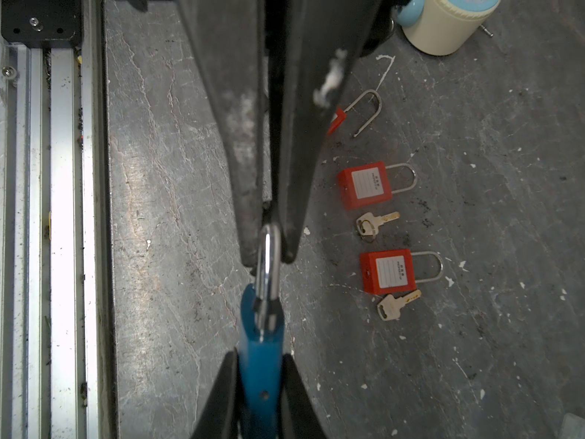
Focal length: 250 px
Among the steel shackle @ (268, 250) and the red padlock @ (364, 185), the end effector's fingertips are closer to the steel shackle.
